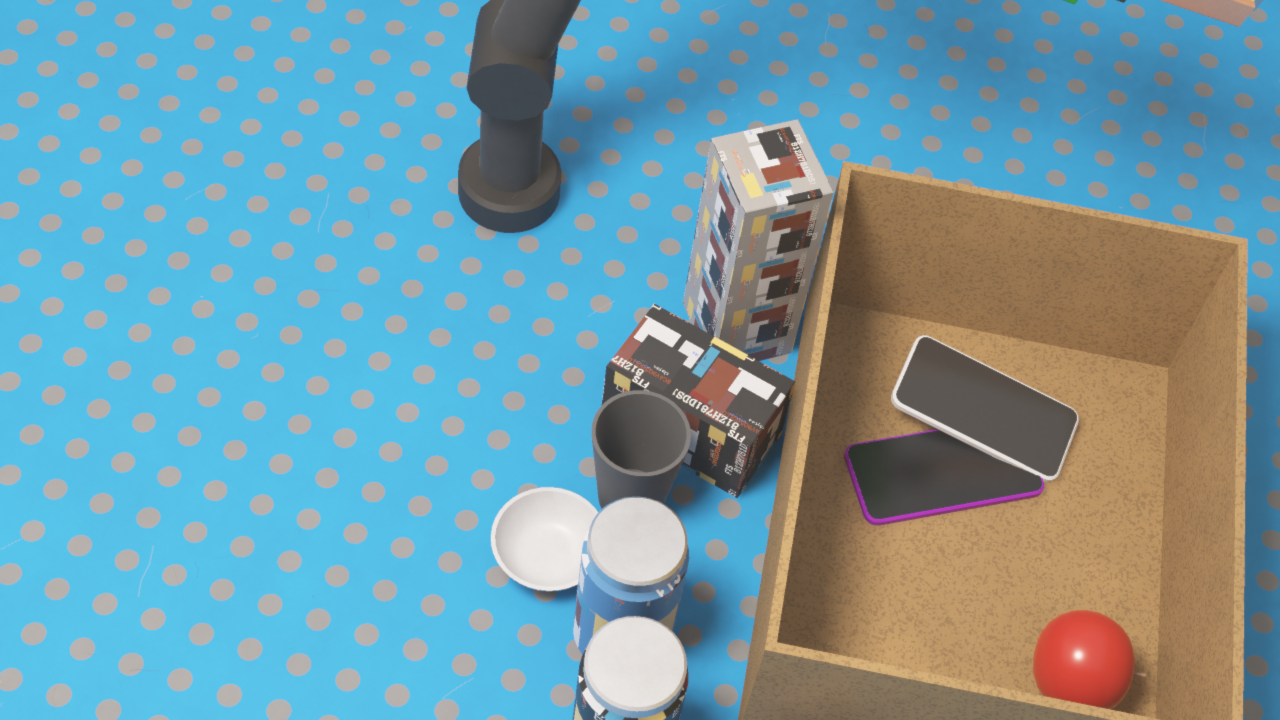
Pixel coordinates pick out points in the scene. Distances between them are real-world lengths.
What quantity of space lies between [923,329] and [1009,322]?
0.07m

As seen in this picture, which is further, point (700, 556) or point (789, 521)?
point (700, 556)

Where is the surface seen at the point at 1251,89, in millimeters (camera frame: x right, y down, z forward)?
(545, -241, 1727)

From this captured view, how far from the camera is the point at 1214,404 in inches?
54.77

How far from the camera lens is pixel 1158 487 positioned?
1.49 metres

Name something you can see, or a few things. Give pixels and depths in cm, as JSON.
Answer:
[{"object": "cup", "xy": [638, 446], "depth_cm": 143.8}, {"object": "box", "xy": [707, 393], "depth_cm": 141.5}]

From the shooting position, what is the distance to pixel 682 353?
4.698 feet

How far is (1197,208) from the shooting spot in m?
1.65

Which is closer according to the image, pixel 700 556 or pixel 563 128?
pixel 700 556

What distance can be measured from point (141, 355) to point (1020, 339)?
0.69m

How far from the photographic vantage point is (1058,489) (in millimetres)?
1481

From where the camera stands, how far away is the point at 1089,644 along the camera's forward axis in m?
1.33

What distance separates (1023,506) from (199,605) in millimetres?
614

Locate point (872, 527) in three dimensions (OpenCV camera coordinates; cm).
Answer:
(17.4, 12.5, 145.0)

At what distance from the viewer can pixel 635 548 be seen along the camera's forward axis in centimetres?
126.6

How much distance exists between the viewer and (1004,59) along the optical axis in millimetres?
1724

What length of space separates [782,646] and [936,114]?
63.8cm

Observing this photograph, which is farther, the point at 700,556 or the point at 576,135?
the point at 576,135
